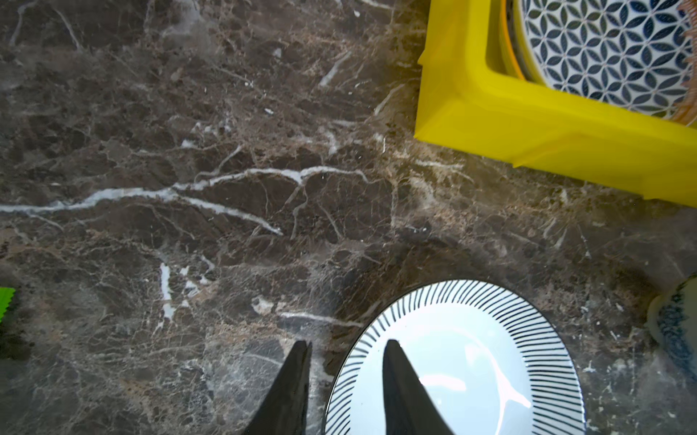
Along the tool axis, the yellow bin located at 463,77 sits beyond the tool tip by 8.6 cm.
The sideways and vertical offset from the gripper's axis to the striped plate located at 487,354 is 12.2 cm to the right and 10.2 cm down.
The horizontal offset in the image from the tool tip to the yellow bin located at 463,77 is 6.5 cm to the right.
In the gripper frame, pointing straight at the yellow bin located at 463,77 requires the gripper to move up.
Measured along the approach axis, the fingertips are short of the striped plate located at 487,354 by 7.3 cm.
